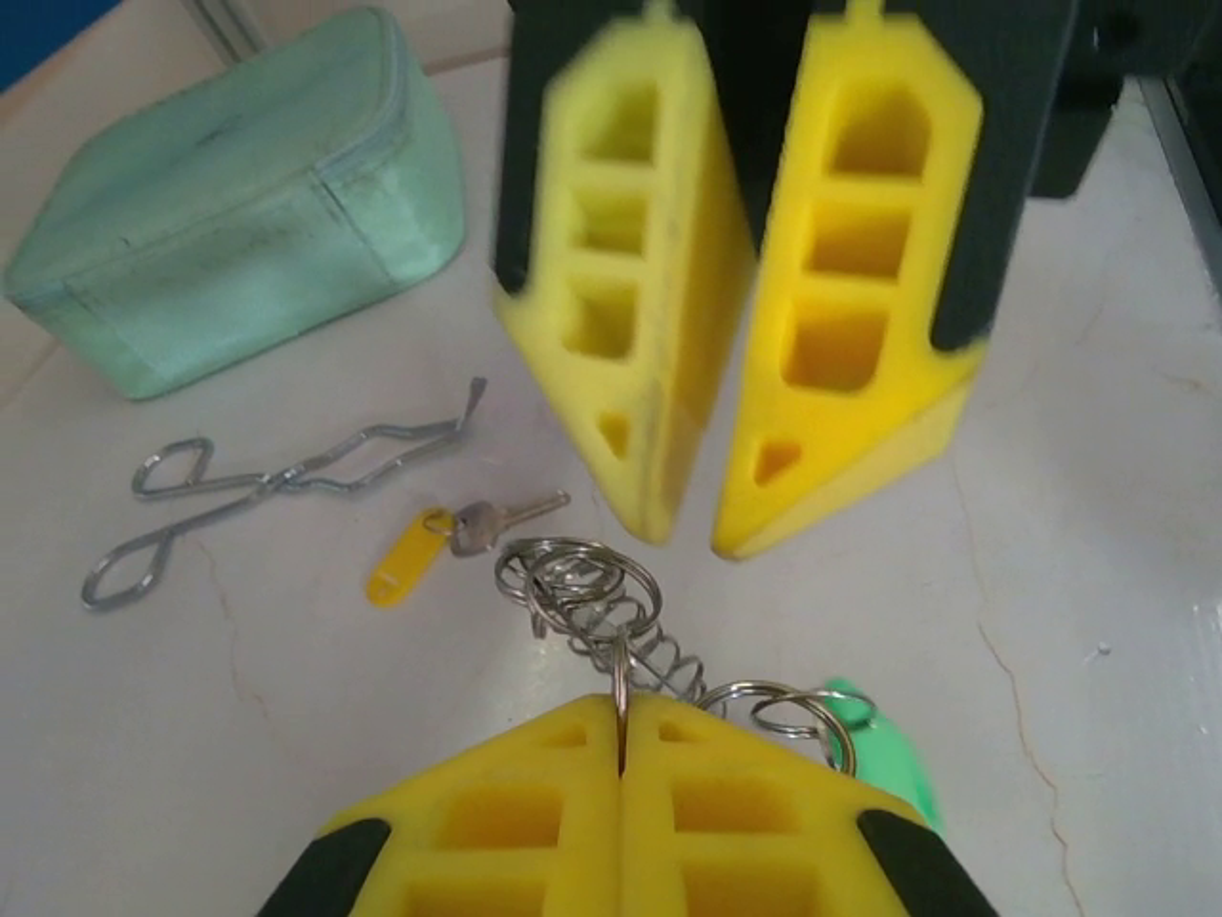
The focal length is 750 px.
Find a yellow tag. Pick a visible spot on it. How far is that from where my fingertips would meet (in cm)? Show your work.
Where the fingertips would meet: at (624, 737), depth ≈ 9.4 cm
Yellow tag: at (392, 581), depth ≈ 31.0 cm
Forward = object depth - fingertip depth = 31.0 - 9.4 = 21.6 cm
Right of the fingertips ≈ -9.2 cm
Down from the fingertips ≈ 1.7 cm
Distance = sqrt(forward^2 + right^2 + down^2) = sqrt(21.6^2 + (-9.2)^2 + 1.7^2) = 23.5 cm
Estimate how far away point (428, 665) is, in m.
0.282
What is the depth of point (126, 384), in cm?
45.9
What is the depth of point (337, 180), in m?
0.398
